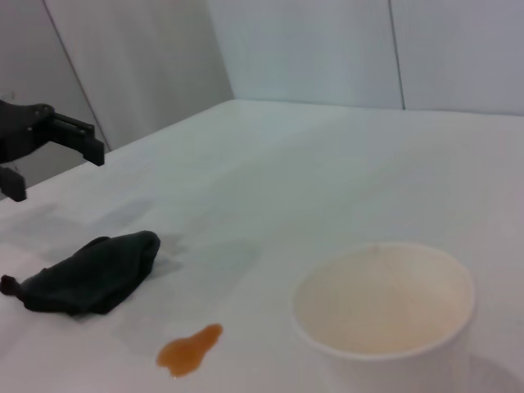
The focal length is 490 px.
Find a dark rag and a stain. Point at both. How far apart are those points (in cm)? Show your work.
Dark rag: at (95, 278), depth ~ 39.8 cm
Stain: at (181, 356), depth ~ 31.5 cm
Offset in the image plane ~ 9.0 cm
Depth offset = 39.8 - 31.5 = 8.3 cm
Total distance = sqrt(offset in the image plane**2 + depth offset**2) = sqrt(9.0**2 + 8.3**2) = 12.2 cm
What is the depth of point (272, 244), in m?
0.410
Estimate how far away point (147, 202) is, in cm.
56.5
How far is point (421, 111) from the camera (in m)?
0.582
